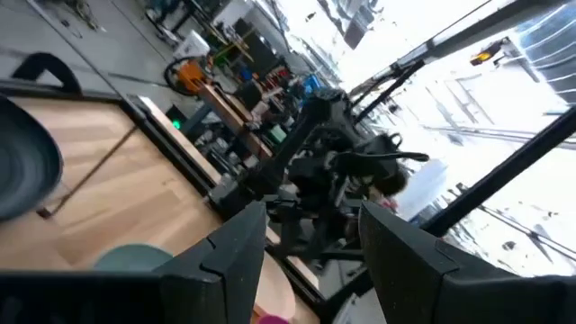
the dark plate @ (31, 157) depth: 35.6 cm
lateral correction for the dark plate: Left
